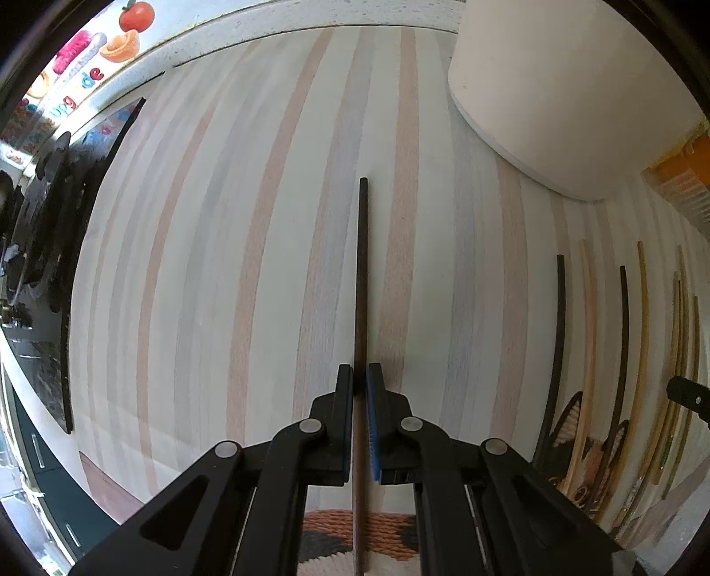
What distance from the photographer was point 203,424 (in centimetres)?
12.2

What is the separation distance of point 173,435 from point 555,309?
230 mm

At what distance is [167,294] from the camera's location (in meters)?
0.132

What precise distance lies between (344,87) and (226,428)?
0.726 feet

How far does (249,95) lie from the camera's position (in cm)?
14.7

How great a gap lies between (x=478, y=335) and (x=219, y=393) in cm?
13.3

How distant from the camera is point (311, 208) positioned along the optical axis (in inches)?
5.17

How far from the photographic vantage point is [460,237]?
12.5cm

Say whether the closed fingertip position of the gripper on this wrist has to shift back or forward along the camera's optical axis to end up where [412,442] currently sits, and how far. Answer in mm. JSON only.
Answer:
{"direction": "back", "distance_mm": 60}

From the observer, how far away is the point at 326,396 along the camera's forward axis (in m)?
0.094

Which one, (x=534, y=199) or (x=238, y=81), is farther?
(x=238, y=81)

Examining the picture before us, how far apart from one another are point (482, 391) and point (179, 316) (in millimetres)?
165

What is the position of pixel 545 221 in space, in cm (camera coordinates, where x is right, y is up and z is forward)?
(10.5, 4.5, 12.3)

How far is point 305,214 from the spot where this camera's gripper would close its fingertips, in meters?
0.083

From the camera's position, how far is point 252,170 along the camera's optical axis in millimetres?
137

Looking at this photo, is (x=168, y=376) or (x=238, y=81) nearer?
(x=168, y=376)

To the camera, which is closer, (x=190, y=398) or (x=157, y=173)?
(x=190, y=398)

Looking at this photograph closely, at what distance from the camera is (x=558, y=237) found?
0.121 m

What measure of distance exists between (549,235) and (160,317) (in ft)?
0.753

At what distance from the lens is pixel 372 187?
0.131 m

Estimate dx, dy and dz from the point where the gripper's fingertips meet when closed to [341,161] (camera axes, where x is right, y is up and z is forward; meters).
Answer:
(-0.009, 0.110, 0.003)

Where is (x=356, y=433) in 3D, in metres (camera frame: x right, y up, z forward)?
(-0.001, -0.061, 0.115)

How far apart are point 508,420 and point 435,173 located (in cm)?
13.4

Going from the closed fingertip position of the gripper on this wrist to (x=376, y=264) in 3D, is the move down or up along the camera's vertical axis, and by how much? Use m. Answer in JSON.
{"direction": "up", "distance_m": 0.052}

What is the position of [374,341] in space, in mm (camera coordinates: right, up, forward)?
(7, -18, 122)
